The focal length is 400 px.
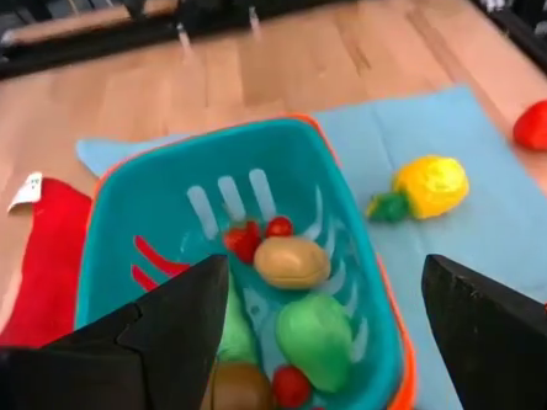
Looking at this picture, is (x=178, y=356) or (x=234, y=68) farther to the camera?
(x=234, y=68)

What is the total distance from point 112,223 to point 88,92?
36.8 centimetres

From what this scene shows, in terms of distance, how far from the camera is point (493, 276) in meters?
0.288

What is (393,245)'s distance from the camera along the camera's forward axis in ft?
1.054

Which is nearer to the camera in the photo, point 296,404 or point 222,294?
point 222,294

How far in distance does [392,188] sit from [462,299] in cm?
25.6

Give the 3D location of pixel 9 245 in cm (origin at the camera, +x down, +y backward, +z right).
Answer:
(4.0, -40.4, -26.1)

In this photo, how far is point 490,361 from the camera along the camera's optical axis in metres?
0.073

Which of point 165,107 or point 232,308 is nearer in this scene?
point 232,308

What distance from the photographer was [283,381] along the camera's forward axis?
25.5 centimetres

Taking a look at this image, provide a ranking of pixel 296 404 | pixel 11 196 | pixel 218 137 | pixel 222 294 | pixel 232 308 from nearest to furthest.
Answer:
pixel 222 294 → pixel 296 404 → pixel 232 308 → pixel 218 137 → pixel 11 196

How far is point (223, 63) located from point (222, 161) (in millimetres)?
281

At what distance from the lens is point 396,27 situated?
53.7 centimetres

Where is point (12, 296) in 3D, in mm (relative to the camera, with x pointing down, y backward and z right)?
(81, -363, -231)

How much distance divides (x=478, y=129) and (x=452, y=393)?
255 millimetres

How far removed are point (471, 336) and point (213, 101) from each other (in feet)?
1.518

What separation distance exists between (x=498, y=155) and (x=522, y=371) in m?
0.347

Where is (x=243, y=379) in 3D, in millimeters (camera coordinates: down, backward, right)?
(104, -238, -18)

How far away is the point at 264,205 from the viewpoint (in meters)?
0.355

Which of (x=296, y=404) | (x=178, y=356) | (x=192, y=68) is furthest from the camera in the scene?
(x=192, y=68)

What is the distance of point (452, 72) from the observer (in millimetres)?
453

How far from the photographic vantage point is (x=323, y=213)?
0.313m

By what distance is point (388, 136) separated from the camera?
0.401 meters
